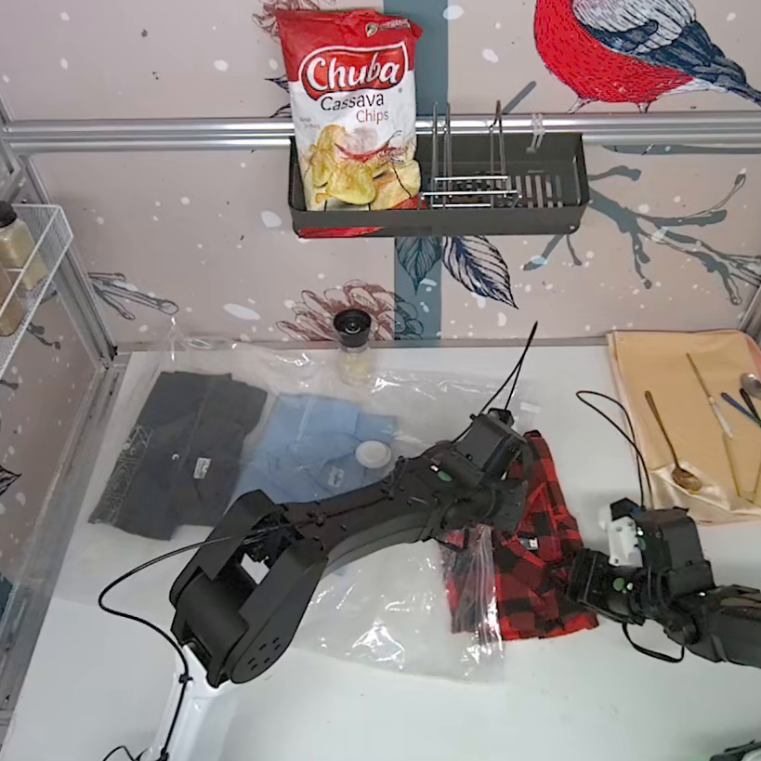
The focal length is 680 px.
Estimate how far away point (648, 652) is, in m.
0.769
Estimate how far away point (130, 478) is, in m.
1.003
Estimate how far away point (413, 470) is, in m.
0.702
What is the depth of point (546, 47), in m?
0.910
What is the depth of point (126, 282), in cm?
118.9
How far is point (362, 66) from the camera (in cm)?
82.6
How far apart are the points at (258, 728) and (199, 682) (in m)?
0.333
